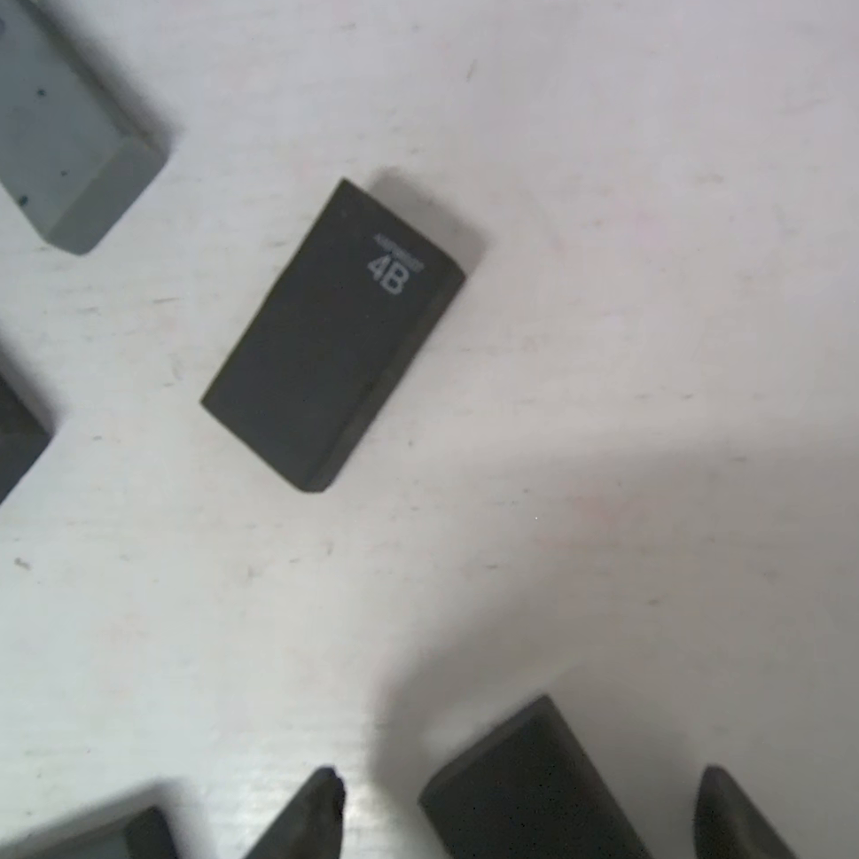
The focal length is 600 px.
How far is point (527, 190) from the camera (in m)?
0.10
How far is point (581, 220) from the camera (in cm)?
10.1
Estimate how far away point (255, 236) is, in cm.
11.0
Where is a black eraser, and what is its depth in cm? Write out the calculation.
Pixel: (363, 292)
Endpoints: (257, 453), (407, 223)
Apparent span = sqrt((407 - 257)^2 + (453 - 223)^2) = 275 px
Real span ≈ 4.4 cm
Depth = focal length * real span / apparent span = 600 * 4.4 / 275 = 9.6 cm
